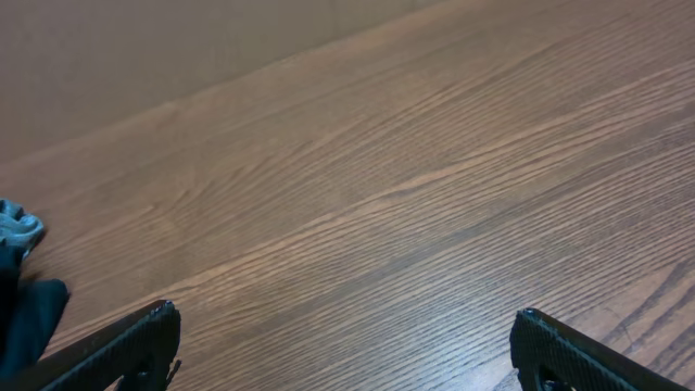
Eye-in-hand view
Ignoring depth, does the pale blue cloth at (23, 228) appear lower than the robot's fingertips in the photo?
No.

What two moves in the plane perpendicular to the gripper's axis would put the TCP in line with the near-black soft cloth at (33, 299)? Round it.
25 centimetres to the left and 13 centimetres down.

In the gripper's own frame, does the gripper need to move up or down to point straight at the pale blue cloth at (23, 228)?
Down.

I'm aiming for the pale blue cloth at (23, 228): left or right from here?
Left.

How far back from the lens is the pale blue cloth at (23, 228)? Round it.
36 centimetres.

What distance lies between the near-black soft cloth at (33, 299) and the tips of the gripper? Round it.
32 centimetres.

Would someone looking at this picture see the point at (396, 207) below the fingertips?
No.

